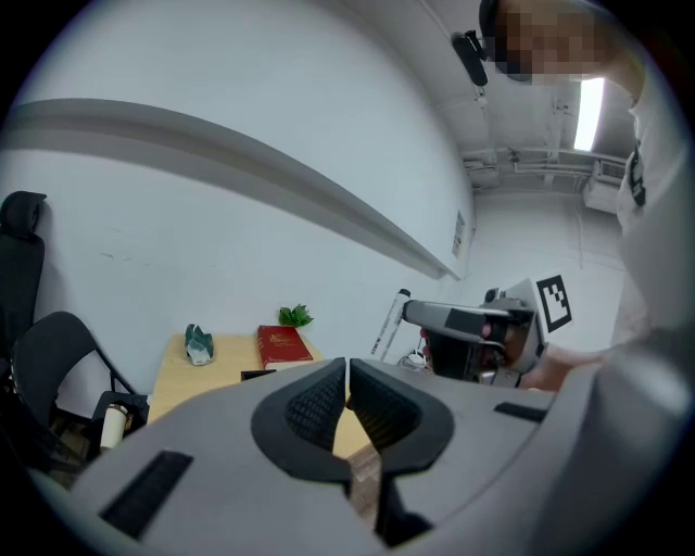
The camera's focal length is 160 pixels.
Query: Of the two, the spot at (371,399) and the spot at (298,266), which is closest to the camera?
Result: the spot at (371,399)
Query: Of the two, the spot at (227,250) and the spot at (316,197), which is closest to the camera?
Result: the spot at (227,250)
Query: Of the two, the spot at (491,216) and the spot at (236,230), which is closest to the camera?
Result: the spot at (236,230)
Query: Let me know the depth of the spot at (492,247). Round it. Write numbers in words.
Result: seventy-nine inches
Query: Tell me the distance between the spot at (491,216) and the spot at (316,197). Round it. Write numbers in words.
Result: one hundred thirteen inches
